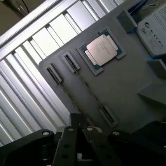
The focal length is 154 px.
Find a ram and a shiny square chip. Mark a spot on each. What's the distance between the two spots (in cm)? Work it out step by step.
Ram: pixel (88, 90), depth ~ 27.0 cm
Shiny square chip: pixel (102, 51), depth ~ 25.3 cm
Difference in the image plane ~ 7.0 cm
Depth difference = 27.0 - 25.3 = 1.7 cm
Distance = sqrt(difference in the image plane**2 + depth difference**2) = sqrt(7.0**2 + 1.7**2) = 7.2 cm
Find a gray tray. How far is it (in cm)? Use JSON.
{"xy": [123, 84], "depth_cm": 26.7}
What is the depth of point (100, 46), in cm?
25.3
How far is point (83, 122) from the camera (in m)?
0.13
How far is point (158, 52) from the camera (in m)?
0.23
